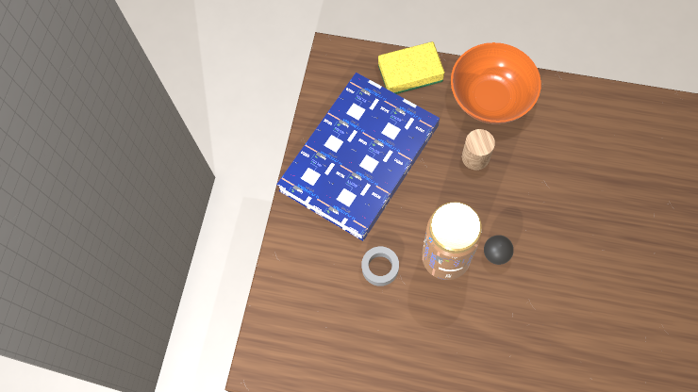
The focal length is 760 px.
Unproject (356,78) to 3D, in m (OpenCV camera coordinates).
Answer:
(0.010, -0.171, 1.098)

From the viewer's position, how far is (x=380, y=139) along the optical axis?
1.06 meters

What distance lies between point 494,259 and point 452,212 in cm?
13.3

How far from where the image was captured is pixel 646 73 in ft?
6.57

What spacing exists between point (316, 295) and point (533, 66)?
44.6cm

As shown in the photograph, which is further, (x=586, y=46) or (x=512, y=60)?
(x=586, y=46)

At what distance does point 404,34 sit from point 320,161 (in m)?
1.11

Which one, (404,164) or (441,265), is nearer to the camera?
(441,265)

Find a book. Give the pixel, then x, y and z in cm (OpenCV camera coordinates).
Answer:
(358, 155), at (1.4, -5.6, 105.7)

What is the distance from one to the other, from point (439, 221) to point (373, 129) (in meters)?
0.22

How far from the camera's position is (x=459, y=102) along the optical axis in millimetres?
1058

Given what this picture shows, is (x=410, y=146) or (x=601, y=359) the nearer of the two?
(x=601, y=359)

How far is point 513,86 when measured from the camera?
1107 millimetres

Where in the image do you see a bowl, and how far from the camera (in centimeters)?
[495,83], 111.3 centimeters

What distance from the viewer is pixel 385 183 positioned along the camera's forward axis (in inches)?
40.99

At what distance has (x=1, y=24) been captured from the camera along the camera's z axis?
93.0cm

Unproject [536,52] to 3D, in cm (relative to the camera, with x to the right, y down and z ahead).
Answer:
(50.8, -39.0, 203.9)

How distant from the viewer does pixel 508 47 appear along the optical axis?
3.563 ft

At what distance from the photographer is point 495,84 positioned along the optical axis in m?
1.11

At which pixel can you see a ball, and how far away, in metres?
[498, 250], 0.990 metres

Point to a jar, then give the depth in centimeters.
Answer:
[451, 240], 89.0 centimeters
